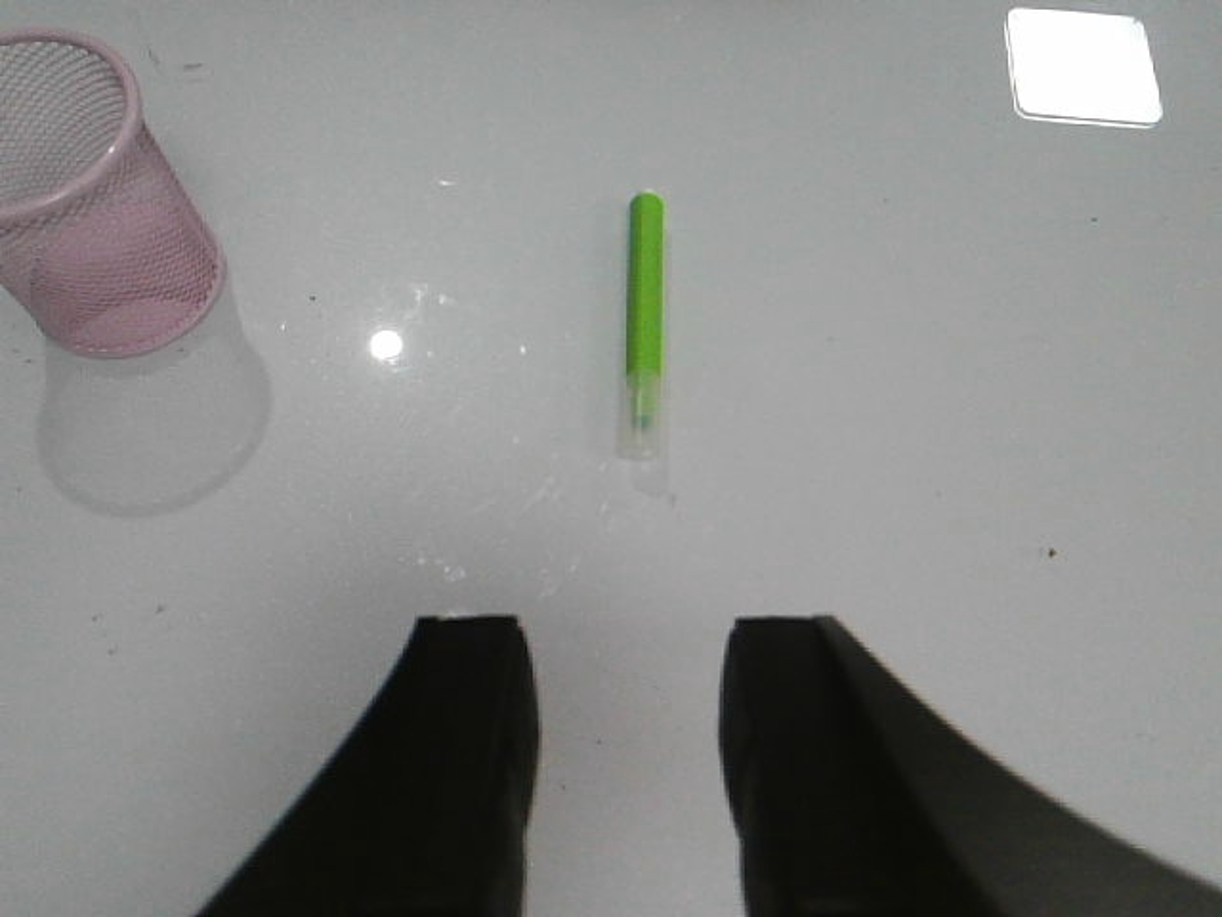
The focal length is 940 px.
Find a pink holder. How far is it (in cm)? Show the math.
Location: (111, 258)
Edges: (112, 50), (112, 356)
Apparent span = 356 - 50 = 306 px
Real span ≈ 12.3 cm
Depth = focal length × real span / apparent span = 940 × 12.3 / 306 = 37.8 cm
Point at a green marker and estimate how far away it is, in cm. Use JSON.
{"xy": [646, 218], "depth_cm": 42.2}
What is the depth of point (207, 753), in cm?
33.5
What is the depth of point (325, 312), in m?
0.414
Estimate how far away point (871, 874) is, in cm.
7.4
